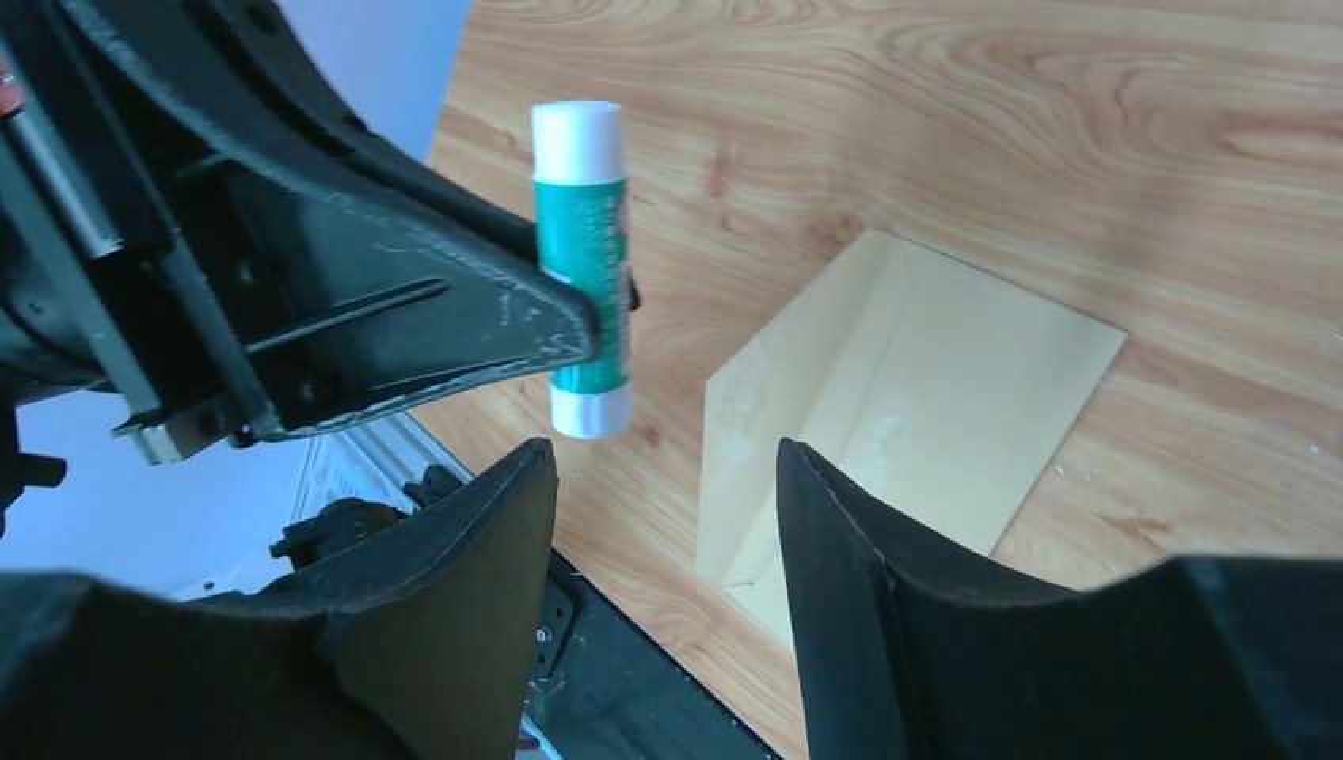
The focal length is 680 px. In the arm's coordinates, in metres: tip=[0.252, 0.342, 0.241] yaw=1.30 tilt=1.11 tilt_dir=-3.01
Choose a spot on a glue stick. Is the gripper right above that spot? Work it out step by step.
Glue stick: pixel (582, 236)
Going straight down, the gripper lands at: (950, 447)
Offset right in the picture ≈ 0.001 m
Offset up in the picture ≈ 0.046 m
Picture right, in the arm's axes = (cos(yaw), sin(yaw)) = (cos(1.30), sin(1.30)) = (0.267, 0.964)
Picture up, in the arm's axes = (-sin(yaw), cos(yaw)) = (-0.964, 0.267)
Move = offset right × picture right + offset up × picture up = 0.001 × (0.267, 0.964) + 0.046 × (-0.964, 0.267) = (-0.044, 0.013) m
Goal = tip + move = (0.252, 0.342) + (-0.044, 0.013) = (0.208, 0.355) m
Distance to move = √((-0.044)² + 0.013²) = 0.046 m
Lined up (within 0.02 m)? 0.046 ≥ 0.02, so no
